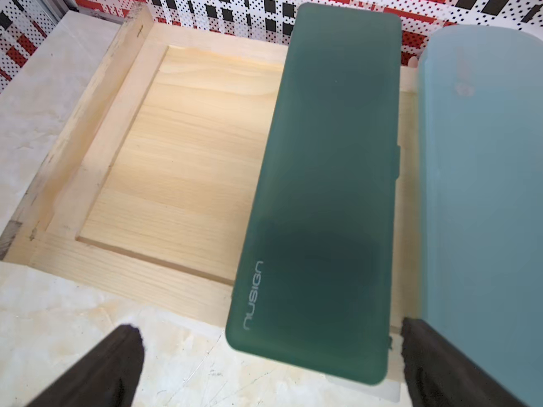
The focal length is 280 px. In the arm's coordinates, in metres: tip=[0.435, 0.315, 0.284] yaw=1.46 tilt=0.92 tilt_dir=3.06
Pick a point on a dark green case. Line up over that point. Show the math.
Dark green case: pixel (313, 285)
Going straight down, the gripper lands at: (270, 342)
Offset right in the image: about 0.020 m
Offset up in the image: about 0.022 m
Image right, in the arm's axes = (cos(yaw), sin(yaw)) = (cos(1.46), sin(1.46)) = (0.111, 0.994)
Image up, in the arm's axes = (-sin(yaw), cos(yaw)) = (-0.994, 0.111)
Move = offset right * image right + offset up * image up = 0.020 * (0.111, 0.994) + 0.022 * (-0.994, 0.111) = (-0.020, 0.022) m
New position = tip + move = (0.435, 0.315) + (-0.020, 0.022) = (0.415, 0.337) m
Length of the move = sqrt((-0.020)^2 + 0.022^2) = 0.030 m
Already lined up (within 0.02 m)? 0.030 >= 0.02, so no
